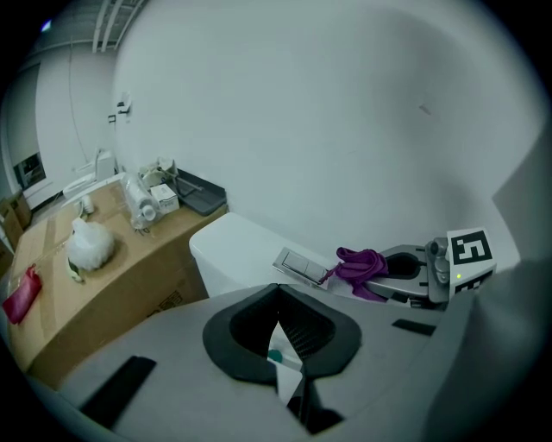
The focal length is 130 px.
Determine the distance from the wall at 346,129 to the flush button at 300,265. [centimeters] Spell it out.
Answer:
twenty-six centimetres
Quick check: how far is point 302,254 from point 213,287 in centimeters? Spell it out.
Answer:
twenty centimetres
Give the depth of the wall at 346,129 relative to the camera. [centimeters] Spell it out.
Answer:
twenty centimetres
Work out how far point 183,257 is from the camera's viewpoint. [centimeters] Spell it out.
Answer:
thirty-three centimetres
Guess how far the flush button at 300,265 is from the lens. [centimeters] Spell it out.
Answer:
nineteen centimetres
